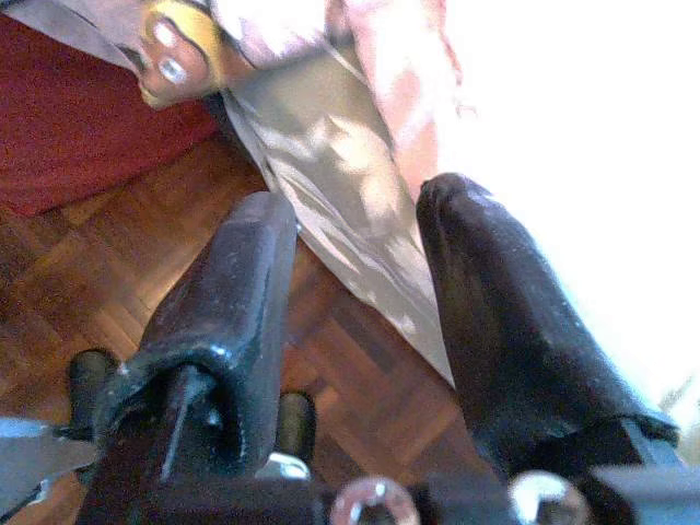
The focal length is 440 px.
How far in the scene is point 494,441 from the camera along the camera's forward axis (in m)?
0.068

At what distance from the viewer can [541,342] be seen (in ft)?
0.189

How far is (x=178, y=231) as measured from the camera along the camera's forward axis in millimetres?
692

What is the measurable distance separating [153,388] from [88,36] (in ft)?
1.182

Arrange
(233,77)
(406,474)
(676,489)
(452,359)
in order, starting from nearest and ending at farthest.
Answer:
(676,489) < (452,359) < (233,77) < (406,474)

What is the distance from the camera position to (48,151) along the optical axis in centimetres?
52.3

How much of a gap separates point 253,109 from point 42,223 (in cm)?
58.2

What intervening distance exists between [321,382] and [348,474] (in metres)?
0.145

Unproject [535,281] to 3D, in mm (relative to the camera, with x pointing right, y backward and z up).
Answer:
(27, -63, -3)

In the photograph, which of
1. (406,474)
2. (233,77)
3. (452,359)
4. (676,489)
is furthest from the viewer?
(406,474)

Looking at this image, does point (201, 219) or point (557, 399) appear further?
point (201, 219)

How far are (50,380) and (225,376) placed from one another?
0.766 metres

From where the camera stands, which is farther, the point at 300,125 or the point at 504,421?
the point at 300,125

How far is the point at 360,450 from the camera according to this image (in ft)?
2.204

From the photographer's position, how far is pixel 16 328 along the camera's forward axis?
67.4 cm

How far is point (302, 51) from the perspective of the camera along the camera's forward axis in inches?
9.49

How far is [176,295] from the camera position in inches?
2.52

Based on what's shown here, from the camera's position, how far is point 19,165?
526 millimetres

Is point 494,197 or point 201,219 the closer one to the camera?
point 494,197

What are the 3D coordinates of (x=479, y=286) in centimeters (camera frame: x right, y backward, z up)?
(2.0, -6.8, -0.4)

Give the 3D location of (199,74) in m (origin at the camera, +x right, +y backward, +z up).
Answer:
(-0.081, -0.237, 0.102)

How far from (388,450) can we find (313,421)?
0.420 ft

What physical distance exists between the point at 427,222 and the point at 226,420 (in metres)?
0.057
